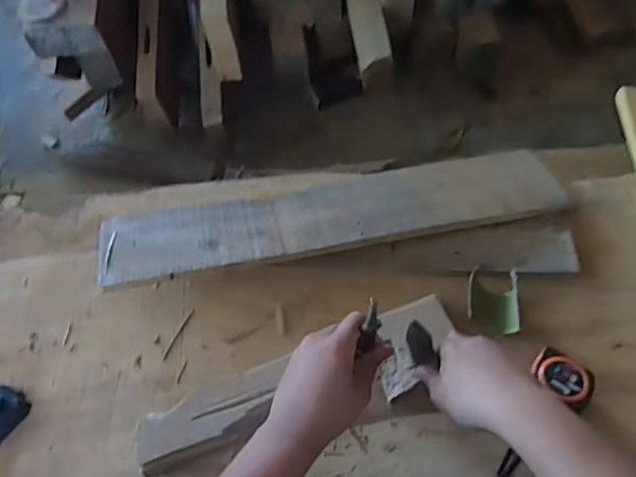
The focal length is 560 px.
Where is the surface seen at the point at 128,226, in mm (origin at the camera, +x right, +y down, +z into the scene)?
(-242, -16, 709)

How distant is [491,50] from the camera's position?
3.876 feet

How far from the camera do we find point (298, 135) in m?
1.33

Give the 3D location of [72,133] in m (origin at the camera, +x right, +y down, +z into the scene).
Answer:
(-0.615, -0.264, 1.391)

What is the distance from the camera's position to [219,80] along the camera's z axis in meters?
1.14

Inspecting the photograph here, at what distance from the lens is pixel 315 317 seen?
2.207 ft

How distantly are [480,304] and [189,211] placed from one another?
0.39m

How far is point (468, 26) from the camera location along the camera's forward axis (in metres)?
1.19

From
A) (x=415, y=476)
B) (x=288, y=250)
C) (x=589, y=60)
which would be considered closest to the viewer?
(x=415, y=476)

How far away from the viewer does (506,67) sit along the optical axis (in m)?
1.50

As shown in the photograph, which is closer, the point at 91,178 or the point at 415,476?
the point at 415,476

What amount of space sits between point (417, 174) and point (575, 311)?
0.27 meters

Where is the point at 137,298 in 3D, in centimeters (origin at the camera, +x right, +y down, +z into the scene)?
(-22.6, 7.6, 69.5)

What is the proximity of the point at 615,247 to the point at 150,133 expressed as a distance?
953mm

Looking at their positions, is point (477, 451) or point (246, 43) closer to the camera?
point (477, 451)

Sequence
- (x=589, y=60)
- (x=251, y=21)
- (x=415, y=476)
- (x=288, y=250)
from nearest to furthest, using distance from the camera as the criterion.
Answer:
(x=415, y=476), (x=288, y=250), (x=251, y=21), (x=589, y=60)

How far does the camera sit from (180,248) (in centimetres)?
67.5

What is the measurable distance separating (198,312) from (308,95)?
75.2 cm

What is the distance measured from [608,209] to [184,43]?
3.346 ft

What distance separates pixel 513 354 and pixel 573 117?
2.990ft

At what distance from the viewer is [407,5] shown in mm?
1107

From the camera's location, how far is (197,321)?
67.7 centimetres

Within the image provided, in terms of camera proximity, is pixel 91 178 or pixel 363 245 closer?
pixel 363 245
